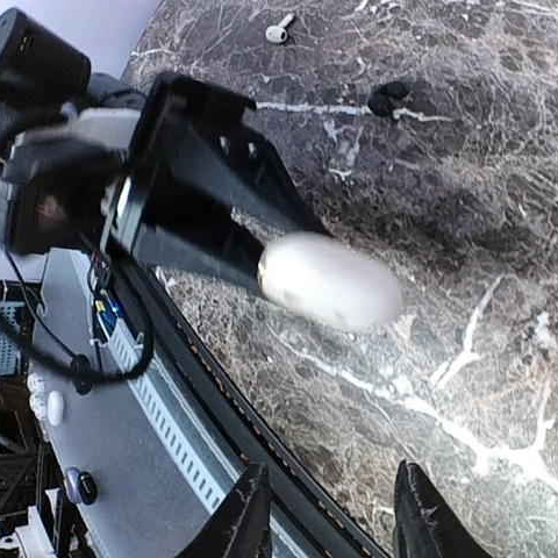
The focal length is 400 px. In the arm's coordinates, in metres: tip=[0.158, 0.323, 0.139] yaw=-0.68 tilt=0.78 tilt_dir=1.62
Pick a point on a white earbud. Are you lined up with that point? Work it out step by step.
White earbud: at (312, 276)
Spot straight below the gripper: (466, 397)
Offset right in the image ≈ -0.026 m
Offset up in the image ≈ 0.057 m
Image right, in the arm's axes = (cos(yaw), sin(yaw)) = (cos(-0.68), sin(-0.68)) = (0.778, -0.629)
Image up, in the arm's axes = (-sin(yaw), cos(yaw)) = (0.629, 0.778)
Move = offset right · image right + offset up · image up = -0.026 · (0.778, -0.629) + 0.057 · (0.629, 0.778) = (0.016, 0.061) m
Target = tip + move = (0.158, 0.323) + (0.016, 0.061) = (0.174, 0.384) m
Distance to move = √(0.016² + 0.061²) = 0.063 m
Lined up (within 0.02 m)? 0.063 ≥ 0.02, so no
